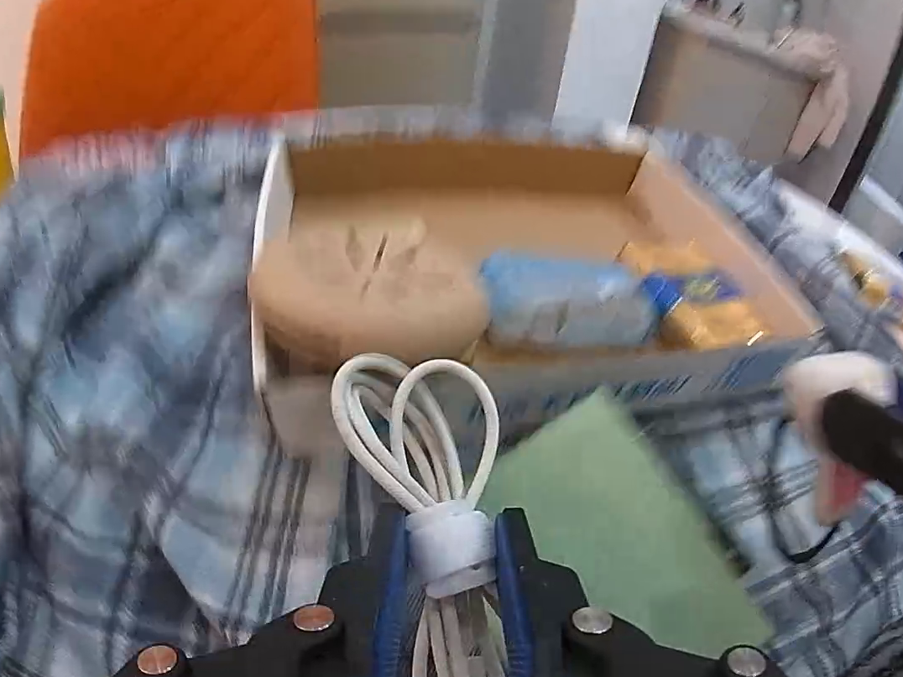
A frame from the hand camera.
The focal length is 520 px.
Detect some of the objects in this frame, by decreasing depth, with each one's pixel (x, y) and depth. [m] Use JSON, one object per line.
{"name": "pink towel", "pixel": [825, 113], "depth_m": 1.168}
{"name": "cardboard box", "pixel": [480, 198], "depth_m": 0.301}
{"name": "yellow snack packet", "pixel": [643, 258], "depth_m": 0.251}
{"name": "yellow snack packet", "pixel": [702, 310], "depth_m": 0.222}
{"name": "blue plastic package", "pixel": [535, 301], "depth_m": 0.205}
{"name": "green book", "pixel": [597, 501], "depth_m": 0.143}

